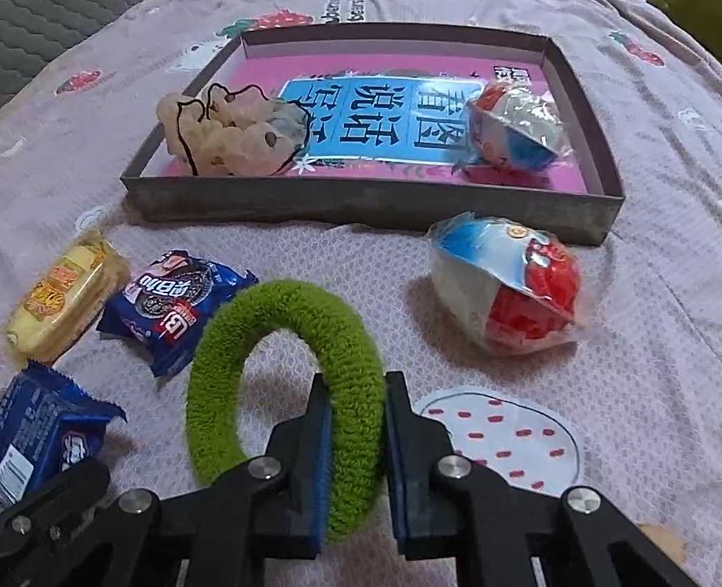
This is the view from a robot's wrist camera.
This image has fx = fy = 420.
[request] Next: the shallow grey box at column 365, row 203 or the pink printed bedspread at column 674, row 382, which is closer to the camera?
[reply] The pink printed bedspread is nearer the lens.
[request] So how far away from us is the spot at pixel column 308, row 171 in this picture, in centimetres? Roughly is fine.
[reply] The depth is 26 cm.
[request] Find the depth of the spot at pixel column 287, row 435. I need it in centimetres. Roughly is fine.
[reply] I'd estimate 9 cm.
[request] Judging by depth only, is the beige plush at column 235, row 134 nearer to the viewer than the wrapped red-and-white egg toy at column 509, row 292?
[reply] No
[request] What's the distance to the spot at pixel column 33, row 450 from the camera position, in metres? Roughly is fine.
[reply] Close to 0.11 m.
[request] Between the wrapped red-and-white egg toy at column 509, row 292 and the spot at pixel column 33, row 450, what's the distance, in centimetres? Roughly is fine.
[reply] Roughly 18 cm.
